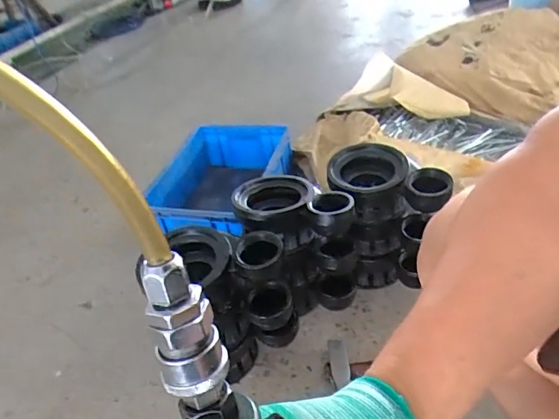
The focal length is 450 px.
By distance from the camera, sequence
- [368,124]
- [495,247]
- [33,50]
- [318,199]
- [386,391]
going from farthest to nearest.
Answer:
[33,50]
[368,124]
[318,199]
[495,247]
[386,391]

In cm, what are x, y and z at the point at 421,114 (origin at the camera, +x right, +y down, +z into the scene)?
(40.0, -26.7, 125.9)

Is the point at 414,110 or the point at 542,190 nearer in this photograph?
the point at 542,190

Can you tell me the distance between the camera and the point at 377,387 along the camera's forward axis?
0.242 metres

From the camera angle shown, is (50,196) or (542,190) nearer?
(542,190)

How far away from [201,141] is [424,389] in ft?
3.508

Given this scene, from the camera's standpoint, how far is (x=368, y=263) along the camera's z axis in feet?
2.891

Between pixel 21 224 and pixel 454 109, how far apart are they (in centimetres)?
126.2

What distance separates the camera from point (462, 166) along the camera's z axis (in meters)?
1.088

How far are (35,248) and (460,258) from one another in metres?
1.182

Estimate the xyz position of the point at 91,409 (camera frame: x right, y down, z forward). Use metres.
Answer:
(-0.342, 0.364, 0.810)

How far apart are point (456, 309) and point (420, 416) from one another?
0.213 feet

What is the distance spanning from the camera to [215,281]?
0.681 m

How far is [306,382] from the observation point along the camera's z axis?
78.6 centimetres

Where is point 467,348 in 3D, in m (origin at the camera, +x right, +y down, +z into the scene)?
(0.107, 0.079, 0.254)

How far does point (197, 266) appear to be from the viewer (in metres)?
0.736

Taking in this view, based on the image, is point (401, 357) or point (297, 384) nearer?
point (401, 357)

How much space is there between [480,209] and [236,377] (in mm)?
605

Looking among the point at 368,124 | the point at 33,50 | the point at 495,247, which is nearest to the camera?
the point at 495,247

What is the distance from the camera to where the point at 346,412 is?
0.226 metres

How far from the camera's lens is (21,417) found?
0.802 meters

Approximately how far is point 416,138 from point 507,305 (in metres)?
1.032

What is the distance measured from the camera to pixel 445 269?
0.955 feet
